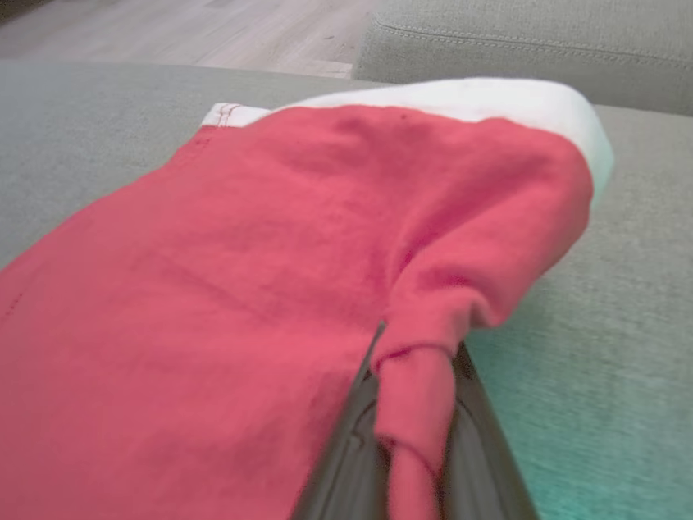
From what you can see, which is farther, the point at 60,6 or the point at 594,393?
the point at 60,6

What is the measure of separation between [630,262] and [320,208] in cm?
11.3

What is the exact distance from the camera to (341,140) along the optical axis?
5.06 inches

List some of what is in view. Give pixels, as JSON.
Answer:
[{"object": "garment", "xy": [215, 271]}]

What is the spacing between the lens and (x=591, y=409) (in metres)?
0.10

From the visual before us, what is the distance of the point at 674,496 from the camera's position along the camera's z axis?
8.6 centimetres

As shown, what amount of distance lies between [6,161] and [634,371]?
0.31 metres

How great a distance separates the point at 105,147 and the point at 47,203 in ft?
0.15

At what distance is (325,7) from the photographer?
4.690 ft

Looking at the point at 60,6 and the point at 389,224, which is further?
the point at 60,6

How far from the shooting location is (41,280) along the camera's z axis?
0.14 metres

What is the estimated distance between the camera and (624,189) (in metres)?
0.16

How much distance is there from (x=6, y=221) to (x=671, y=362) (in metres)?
0.28

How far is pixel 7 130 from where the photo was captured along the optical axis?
27.6 cm

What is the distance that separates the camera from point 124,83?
31.5 centimetres

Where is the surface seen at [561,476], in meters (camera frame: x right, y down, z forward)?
(0.055, 0.056, 0.094)

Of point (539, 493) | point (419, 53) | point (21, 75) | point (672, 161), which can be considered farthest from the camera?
point (419, 53)

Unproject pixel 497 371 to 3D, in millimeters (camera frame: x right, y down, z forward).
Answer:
(45, 34, 115)
